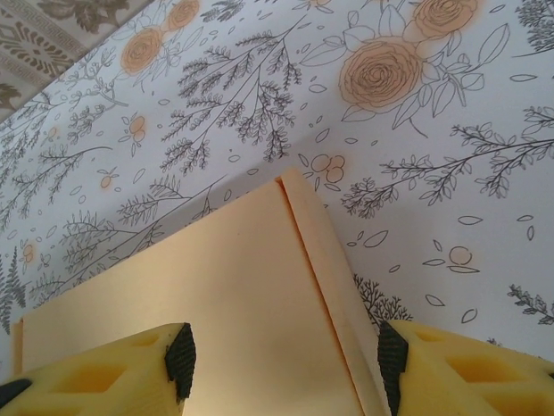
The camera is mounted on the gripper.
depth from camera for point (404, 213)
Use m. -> 0.143 metres.
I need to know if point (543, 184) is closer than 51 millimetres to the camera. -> No.
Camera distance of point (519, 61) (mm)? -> 140 millimetres.
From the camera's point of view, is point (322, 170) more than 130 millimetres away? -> Yes.
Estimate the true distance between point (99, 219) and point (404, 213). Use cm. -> 18.4 centimetres.
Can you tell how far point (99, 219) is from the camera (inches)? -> 8.8 inches.
